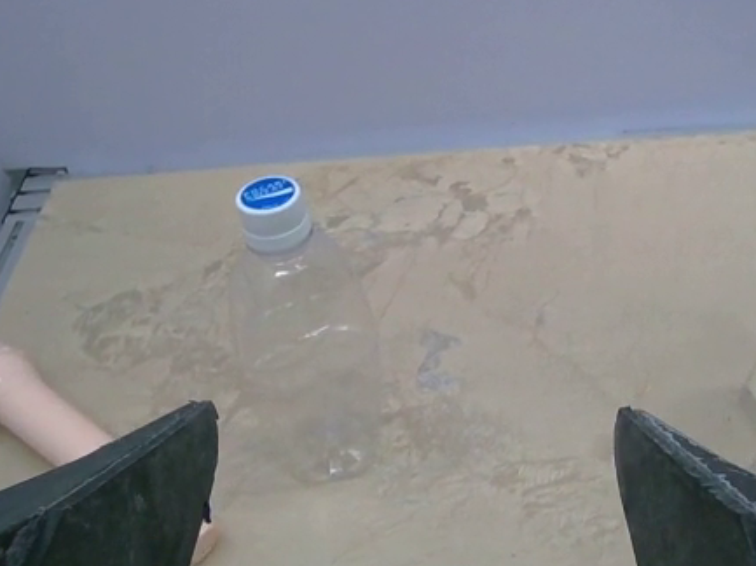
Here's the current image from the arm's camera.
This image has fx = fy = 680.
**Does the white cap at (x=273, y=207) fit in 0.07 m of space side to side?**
Yes

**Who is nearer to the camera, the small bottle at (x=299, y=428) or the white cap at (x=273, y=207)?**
The white cap

